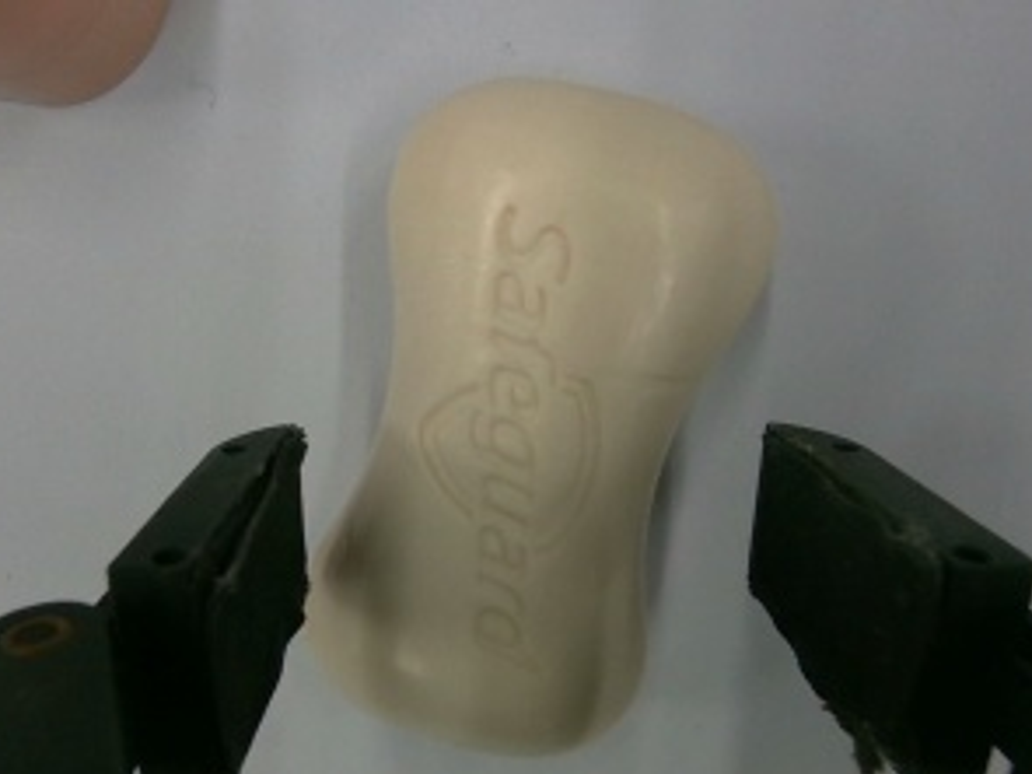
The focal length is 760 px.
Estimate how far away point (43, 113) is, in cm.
12.6
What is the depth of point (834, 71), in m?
0.12
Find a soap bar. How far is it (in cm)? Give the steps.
Location: (585, 225)
Endpoints: (474, 743), (608, 91)
Size in pixels = sqrt((608 - 474)^2 + (743 - 91)^2) = 666 px
Physical size ≈ 9.1 cm
Distance = focal length * physical size / size in pixels = 760 * 9.1 / 666 = 10.4 cm
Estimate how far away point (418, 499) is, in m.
0.10
